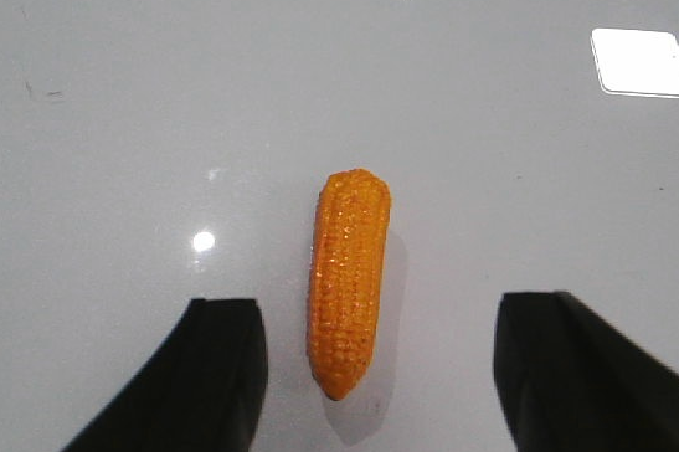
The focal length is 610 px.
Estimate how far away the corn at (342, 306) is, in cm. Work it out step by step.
Physical span: about 13.5 cm
Edges: (332, 397), (358, 169)
Apparent span = sqrt((358 - 332)^2 + (397 - 169)^2) = 229 px
Distance from the camera = focal length * physical span / apparent span = 610 * 13.5 / 229 = 36.0 cm
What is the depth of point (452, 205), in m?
0.42
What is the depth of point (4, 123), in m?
0.45
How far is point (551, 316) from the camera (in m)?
0.11
